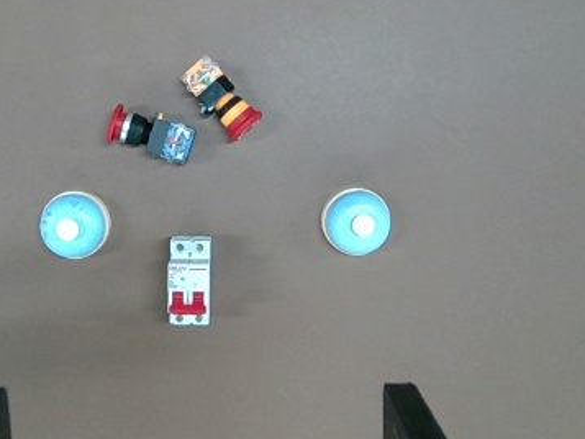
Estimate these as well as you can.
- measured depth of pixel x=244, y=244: 61cm
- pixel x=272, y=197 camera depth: 61cm
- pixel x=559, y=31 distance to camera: 61cm
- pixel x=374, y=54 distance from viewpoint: 60cm
